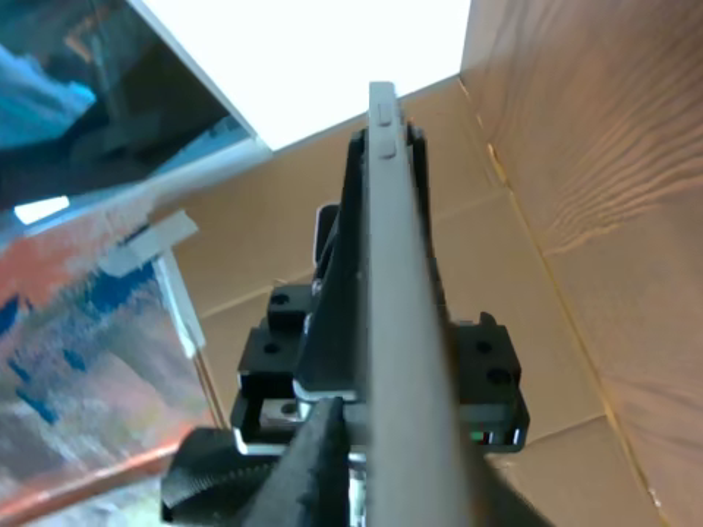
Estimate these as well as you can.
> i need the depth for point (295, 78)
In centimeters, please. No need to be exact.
69 centimeters
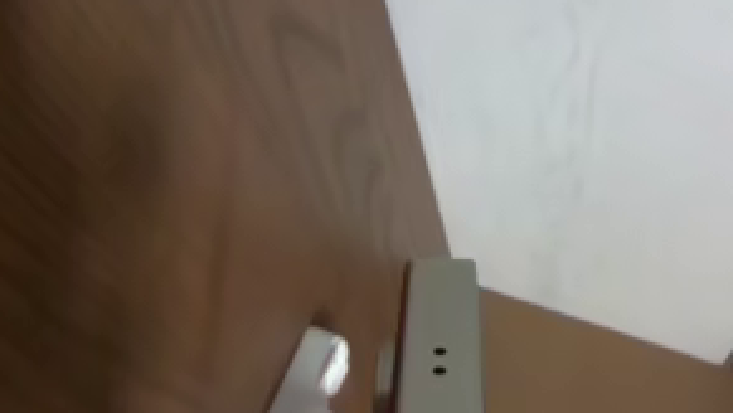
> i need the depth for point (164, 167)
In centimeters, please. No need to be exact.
42 centimeters
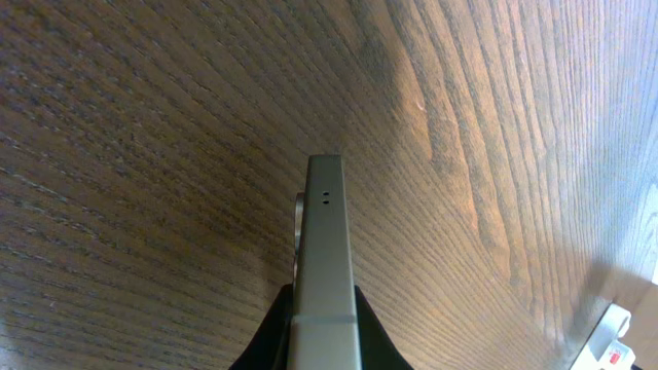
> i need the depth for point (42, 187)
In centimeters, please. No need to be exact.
7 centimeters
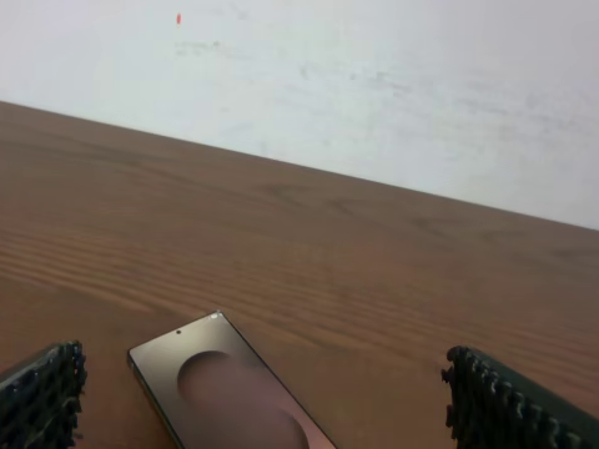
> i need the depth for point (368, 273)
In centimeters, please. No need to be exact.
42 centimeters
